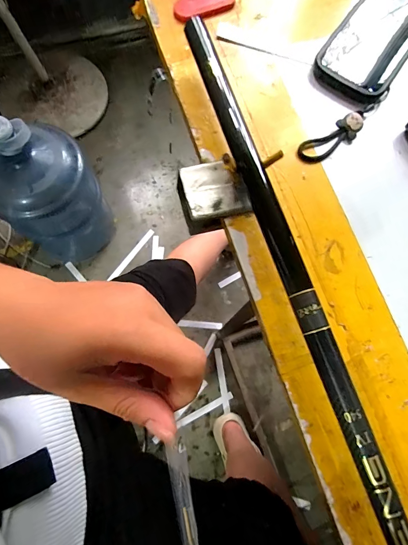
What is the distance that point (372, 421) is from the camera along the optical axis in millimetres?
247

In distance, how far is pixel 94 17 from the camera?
1215mm

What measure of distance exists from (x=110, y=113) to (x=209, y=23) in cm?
91.4

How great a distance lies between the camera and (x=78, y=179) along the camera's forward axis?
0.731 metres

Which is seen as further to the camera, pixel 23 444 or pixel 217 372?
pixel 217 372

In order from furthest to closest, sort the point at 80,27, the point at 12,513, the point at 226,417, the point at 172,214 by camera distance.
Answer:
the point at 80,27 → the point at 172,214 → the point at 226,417 → the point at 12,513

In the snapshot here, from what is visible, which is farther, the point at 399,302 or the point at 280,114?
the point at 280,114

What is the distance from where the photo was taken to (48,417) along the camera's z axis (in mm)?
307

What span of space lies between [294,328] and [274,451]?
777 millimetres

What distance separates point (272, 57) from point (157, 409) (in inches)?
14.69

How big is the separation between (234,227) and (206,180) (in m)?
0.052

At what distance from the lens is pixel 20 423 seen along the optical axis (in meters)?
0.286

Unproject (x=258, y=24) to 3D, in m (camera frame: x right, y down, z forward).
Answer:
(0.061, -0.280, 0.357)

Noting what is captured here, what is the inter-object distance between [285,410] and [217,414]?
0.662ft

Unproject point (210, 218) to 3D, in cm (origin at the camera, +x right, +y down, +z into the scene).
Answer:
(0.6, -5.0, 28.8)

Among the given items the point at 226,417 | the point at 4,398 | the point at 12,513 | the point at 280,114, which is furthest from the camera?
the point at 226,417

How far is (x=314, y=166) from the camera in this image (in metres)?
0.312

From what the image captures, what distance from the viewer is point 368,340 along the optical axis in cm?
26.7

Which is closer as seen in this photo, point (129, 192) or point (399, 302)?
point (399, 302)

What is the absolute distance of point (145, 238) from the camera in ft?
3.431

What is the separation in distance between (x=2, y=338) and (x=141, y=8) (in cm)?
40.4

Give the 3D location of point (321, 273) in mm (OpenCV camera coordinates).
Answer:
(105, 1, 280)

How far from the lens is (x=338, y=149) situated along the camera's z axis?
1.046 feet
